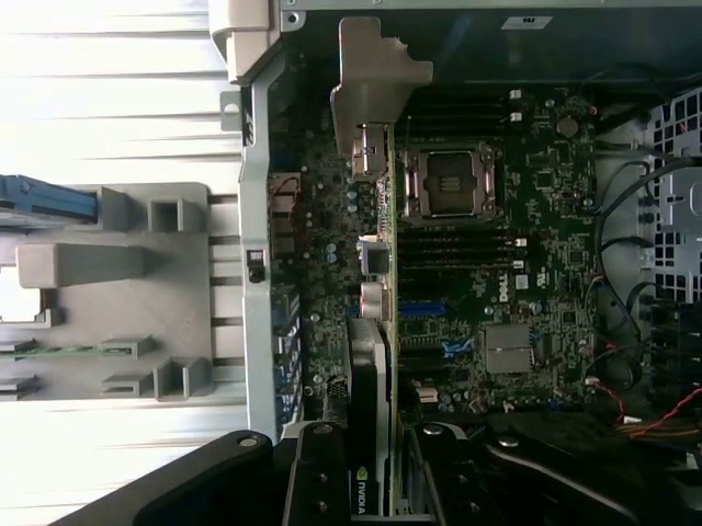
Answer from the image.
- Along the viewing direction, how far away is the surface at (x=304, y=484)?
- The distance from the camera to the surface at (x=304, y=484) is 82 mm.
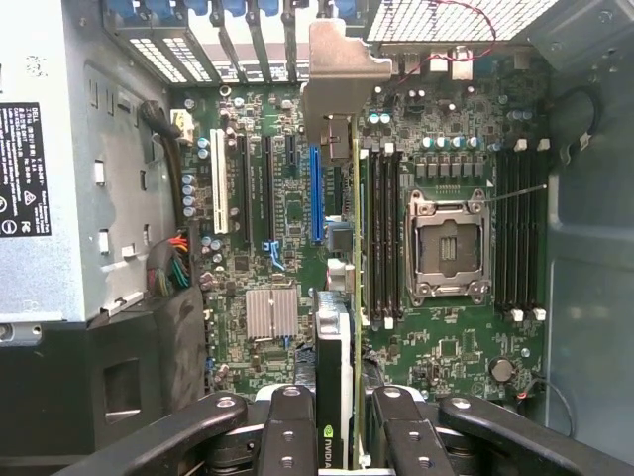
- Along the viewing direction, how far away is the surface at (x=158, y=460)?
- The distance from the camera to the surface at (x=158, y=460) is 78 mm.
